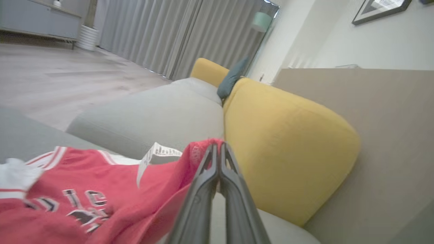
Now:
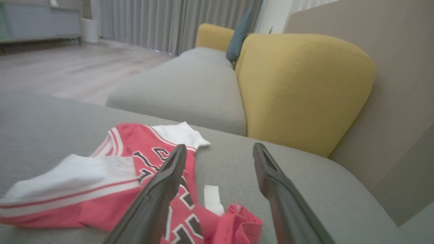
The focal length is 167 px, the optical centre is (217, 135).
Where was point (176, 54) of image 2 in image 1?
[170, 78]
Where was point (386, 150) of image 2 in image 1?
[367, 234]
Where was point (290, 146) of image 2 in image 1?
[268, 208]
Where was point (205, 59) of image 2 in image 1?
[196, 91]
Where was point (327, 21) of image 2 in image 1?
[314, 84]
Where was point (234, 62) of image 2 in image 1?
[224, 100]
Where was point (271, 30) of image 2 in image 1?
[262, 78]
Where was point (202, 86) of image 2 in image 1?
[186, 123]
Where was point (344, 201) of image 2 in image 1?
out of view
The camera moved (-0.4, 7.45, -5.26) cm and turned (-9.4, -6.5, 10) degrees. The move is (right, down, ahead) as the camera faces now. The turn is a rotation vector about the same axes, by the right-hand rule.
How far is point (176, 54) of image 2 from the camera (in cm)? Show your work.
Match in image 1: (170, 78)
Lens distortion: small
Without the rotation = (170, 78) rotated by (9.4, 6.5, -10) degrees = (175, 56)
Parallax in y = 56 - 54 = 2 px, too small to triangulate
Depth by eye: about 346.6 cm
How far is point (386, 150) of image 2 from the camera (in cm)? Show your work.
Match in image 1: (367, 234)
Lens distortion: too large to triangulate
Depth by eye: about 45.2 cm
